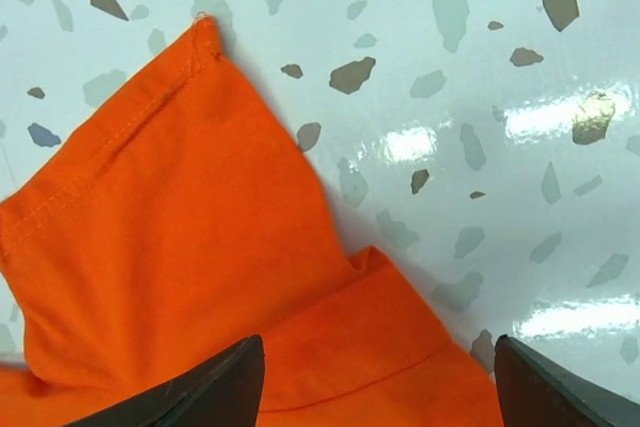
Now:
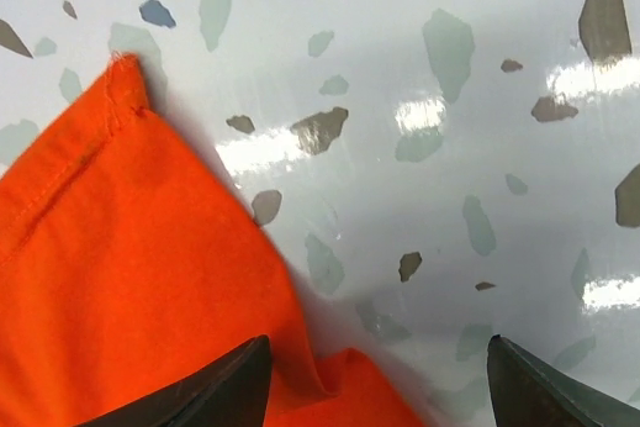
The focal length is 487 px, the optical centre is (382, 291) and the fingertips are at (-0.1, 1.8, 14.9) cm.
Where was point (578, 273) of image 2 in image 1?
[547, 181]
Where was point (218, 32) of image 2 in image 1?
[279, 1]
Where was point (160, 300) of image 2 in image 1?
[215, 216]
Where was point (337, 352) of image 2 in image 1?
[360, 249]
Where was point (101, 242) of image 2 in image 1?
[171, 167]
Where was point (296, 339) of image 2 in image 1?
[326, 243]
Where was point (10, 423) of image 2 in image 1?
[71, 335]
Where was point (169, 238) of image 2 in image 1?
[228, 163]
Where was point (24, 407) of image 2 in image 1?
[85, 319]
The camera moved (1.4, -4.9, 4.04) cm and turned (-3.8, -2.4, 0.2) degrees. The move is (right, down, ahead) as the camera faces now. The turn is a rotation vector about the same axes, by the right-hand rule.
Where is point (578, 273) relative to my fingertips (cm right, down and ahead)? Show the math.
Match in image 1: (547, 181)
Lens distortion: small
Corrected for the turn = (547, 181) rotated by (3.8, 2.4, -0.2) degrees = (573, 144)
Disparity in y = 144 − 273 = -129 px
Pixels from centre = 144 − 291 = -147 px
Depth = (focal length × move down − pixels from centre × move ahead) / disparity = (487 × (-4.9) − (-147) × 4.04) / (-129) = (-2386.3 − (-593.88)) / (-129) = -1792.42 / (-129) = 13.9 cm
Right of the camera = (x − centre x) × depth / focal length = (578 − 382) × 13.9 / 487 = 5.6 cm
Down from the camera = (y − centre y) × depth / focal length = (273 − 291) × 13.9 / 487 = -0.5 cm
Offset = (right, down, depth) − fingertips = (5.6, -0.5, 13.9) − (-0.1, 1.8, 14.9) = (5.7, -2.3, -1.0) cm
Between the fingers? no
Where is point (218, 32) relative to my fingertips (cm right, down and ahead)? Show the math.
Match in image 1: (279, 1)
Lens distortion: small
Corrected for the turn = (279, 1) rotated by (3.8, 2.4, -0.2) degrees = (295, -42)
Disparity in x = 295 − 218 = 77 px
Pixels from centre = 295 − 382 = -87 px
Depth = (focal length × move right − pixels from centre × move ahead) / disparity = (487 × 1.4 − (-87) × 4.04) / 77 = (681.8 − (-351.48)) / 77 = 1033.28 / 77 = 13.4 cm
Right of the camera = (x − centre x) × depth / focal length = (218 − 382) × 13.4 / 487 = -4.5 cm
Down from the camera = (y − centre y) × depth / focal length = (32 − 291) × 13.4 / 487 = -7.1 cm
Offset = (right, down, depth) − fingertips = (-4.5, -7.1, 13.4) − (-0.1, 1.8, 14.9) = (-4.4, -8.9, -1.5) cm
Between the fingers? no
